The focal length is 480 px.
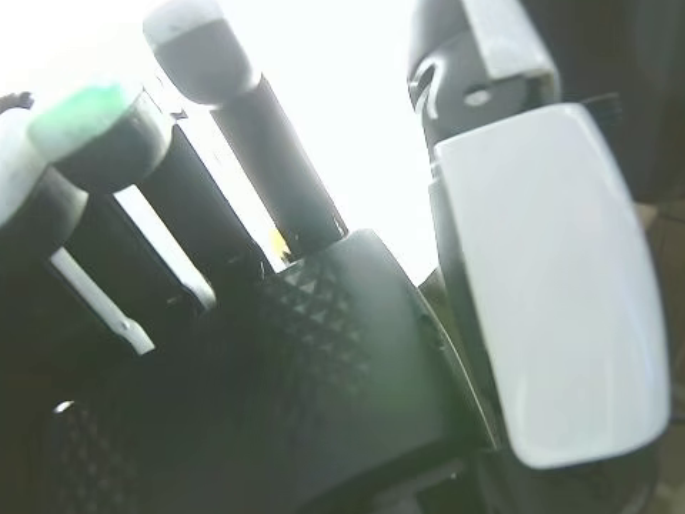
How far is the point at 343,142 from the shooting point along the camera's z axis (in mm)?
546

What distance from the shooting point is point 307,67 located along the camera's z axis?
0.477 meters

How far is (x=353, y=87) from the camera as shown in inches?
20.66

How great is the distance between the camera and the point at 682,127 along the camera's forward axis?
0.805 m

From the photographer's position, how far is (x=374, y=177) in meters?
0.591

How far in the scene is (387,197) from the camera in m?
0.617

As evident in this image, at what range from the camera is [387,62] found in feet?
1.774

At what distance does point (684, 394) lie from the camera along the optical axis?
165.4cm

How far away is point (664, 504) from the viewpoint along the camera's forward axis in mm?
1457
